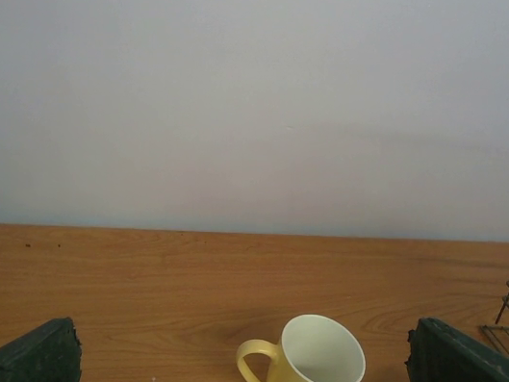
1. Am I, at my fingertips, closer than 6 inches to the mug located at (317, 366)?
No
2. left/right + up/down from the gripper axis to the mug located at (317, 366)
3.1 inches right, 9.7 inches down
